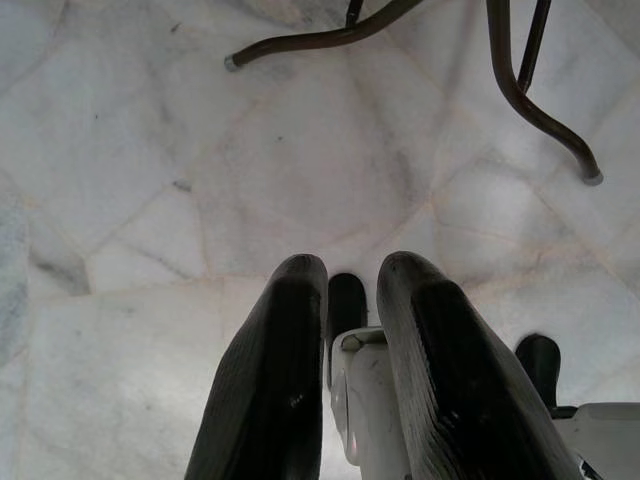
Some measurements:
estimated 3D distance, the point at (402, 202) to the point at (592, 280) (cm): 34
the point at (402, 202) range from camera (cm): 67
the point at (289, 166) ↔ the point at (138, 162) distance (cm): 26
